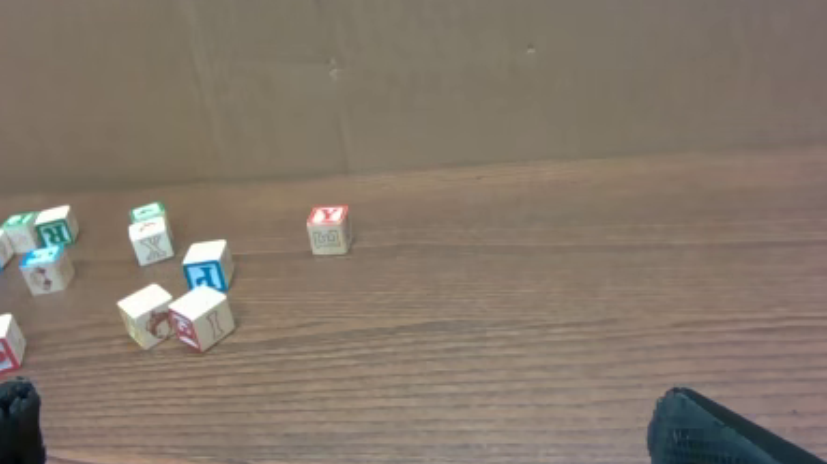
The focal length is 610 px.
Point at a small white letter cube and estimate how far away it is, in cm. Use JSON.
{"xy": [145, 307], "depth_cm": 42.5}
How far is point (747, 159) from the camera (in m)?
0.549
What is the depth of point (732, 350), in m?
0.344
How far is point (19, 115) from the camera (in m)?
0.736
